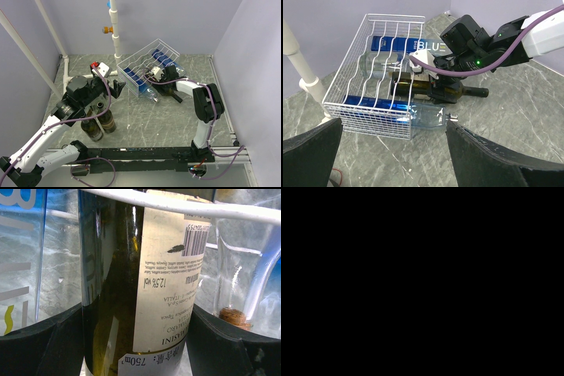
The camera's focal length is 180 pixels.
[request] Give me the side offset to the wine bottle at (457, 91), measured from the fingertips. Answer in a sentence.
[reply] It's 0.151m right.
[request] The wine rack at (368, 120) is to the right of the end effector, true? True or false?
[reply] false
[request] How much does the wrist need to advance for the fingertips to be even with the wine rack at (368, 120)? Answer in a sentence.
[reply] It's 0.170m.
[request] What's the remaining forward stroke to the wine bottle at (457, 91)? Answer in a sentence.
[reply] It's 0.245m.
